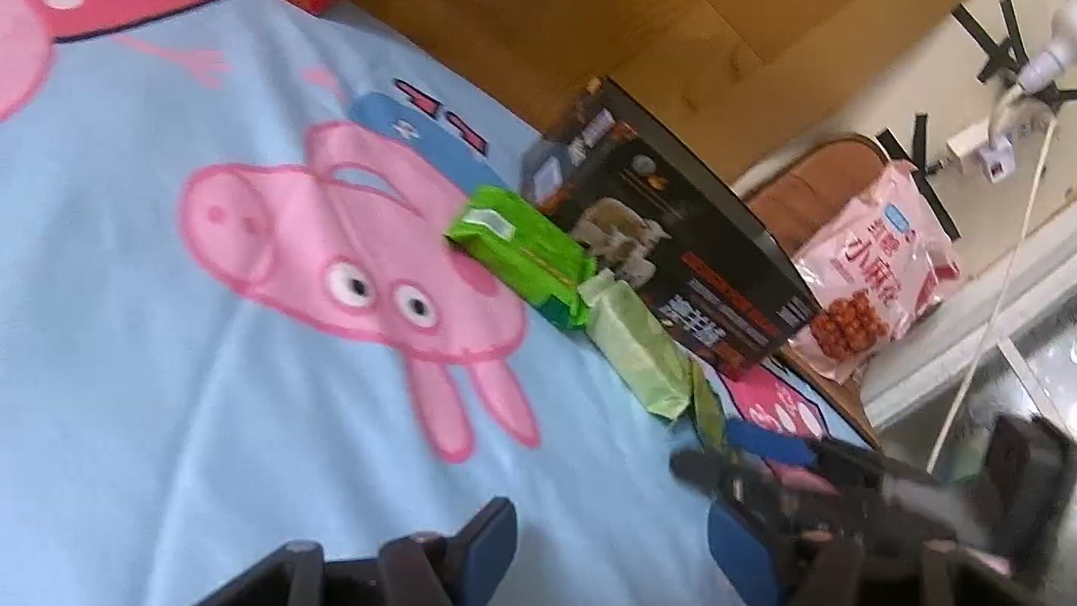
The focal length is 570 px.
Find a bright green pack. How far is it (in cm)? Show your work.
Pixel: (523, 252)
Endpoints: (466, 203), (585, 299)
Apparent span = sqrt((585 - 466)**2 + (299 - 203)**2) = 153 px
True span ~ 7.0 cm
Depth = focal length * true span / apparent span = 570 * 7.0 / 153 = 26.1 cm
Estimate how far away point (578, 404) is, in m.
0.236
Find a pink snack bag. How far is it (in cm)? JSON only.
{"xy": [874, 281], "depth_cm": 52.7}
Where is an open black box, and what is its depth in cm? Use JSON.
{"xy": [684, 259], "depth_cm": 31.6}
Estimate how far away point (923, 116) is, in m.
0.498
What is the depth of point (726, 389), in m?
0.375
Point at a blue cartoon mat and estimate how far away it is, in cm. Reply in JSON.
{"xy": [188, 388], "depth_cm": 11.1}
